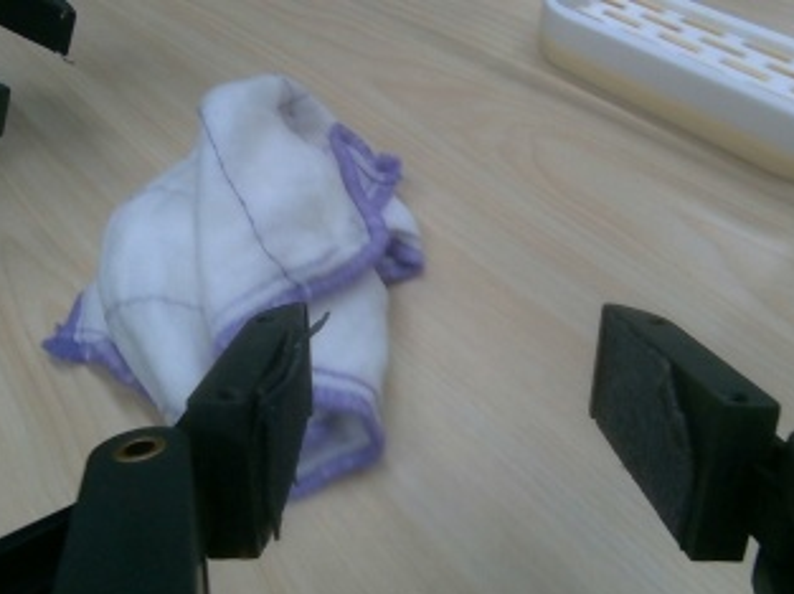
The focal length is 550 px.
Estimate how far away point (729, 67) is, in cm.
23.8
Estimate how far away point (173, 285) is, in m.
0.156
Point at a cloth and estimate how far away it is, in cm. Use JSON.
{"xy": [247, 239], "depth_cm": 15.3}
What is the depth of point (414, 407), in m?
0.172
